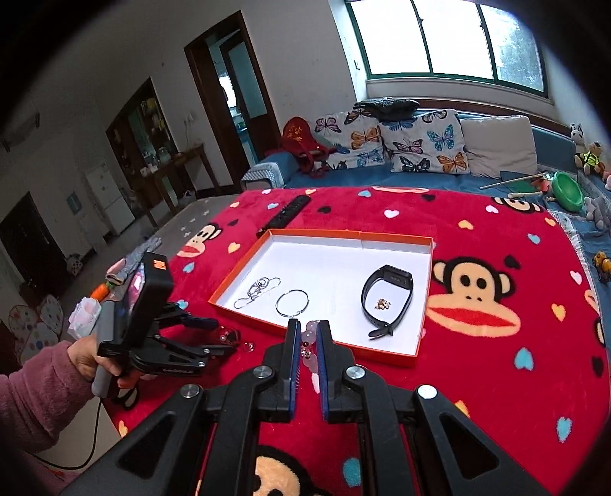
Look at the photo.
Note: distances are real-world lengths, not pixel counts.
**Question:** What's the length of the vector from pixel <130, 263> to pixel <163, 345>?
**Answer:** about 21.7 in

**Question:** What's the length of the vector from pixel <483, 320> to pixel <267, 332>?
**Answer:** about 11.1 in

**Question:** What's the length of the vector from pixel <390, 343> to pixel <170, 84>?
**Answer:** about 131.6 in

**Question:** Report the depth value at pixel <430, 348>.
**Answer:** about 8.8 in

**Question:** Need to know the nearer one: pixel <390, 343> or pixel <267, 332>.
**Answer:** pixel <390, 343>

